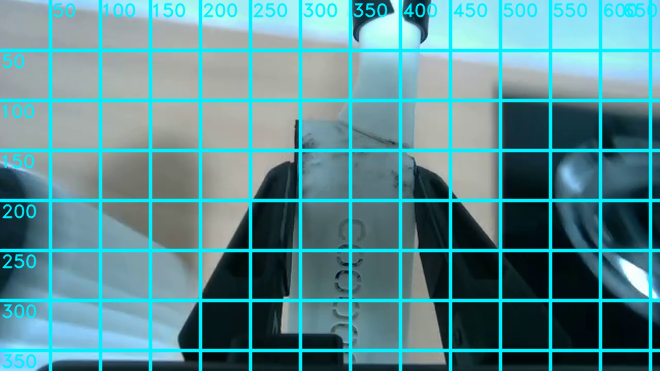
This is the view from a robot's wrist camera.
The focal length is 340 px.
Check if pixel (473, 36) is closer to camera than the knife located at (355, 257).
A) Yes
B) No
B
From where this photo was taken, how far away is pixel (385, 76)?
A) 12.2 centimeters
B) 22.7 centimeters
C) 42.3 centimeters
A
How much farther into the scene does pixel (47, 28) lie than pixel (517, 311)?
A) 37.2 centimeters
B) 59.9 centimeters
B
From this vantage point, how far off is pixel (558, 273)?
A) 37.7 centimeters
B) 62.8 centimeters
A
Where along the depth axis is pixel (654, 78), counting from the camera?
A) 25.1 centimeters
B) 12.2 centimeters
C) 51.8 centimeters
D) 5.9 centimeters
C
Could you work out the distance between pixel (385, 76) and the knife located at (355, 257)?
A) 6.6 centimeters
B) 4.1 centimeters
A
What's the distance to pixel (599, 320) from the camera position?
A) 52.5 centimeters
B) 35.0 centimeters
B
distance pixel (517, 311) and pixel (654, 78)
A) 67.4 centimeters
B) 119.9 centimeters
A
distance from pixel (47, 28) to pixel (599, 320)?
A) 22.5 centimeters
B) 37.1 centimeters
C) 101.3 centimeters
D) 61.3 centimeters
C
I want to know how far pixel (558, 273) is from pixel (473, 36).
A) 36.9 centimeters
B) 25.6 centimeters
A
